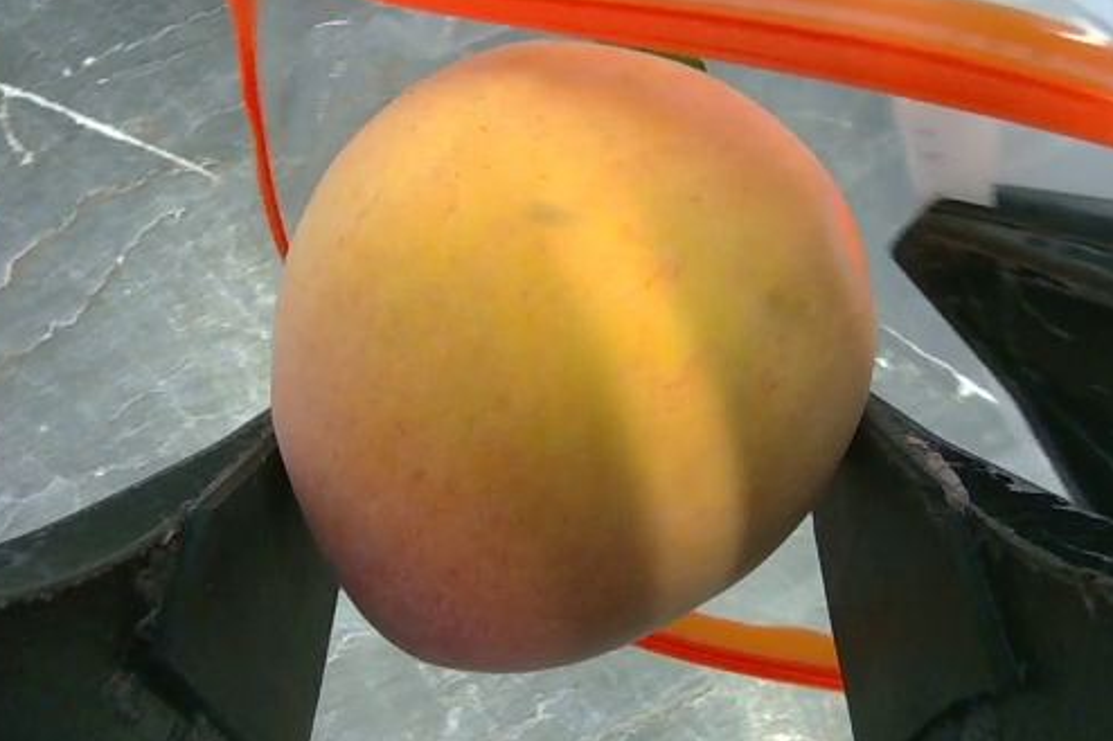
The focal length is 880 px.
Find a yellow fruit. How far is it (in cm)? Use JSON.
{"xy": [577, 323], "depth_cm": 8.8}
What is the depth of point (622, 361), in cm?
8.9
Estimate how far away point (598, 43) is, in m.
0.100
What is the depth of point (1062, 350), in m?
0.116
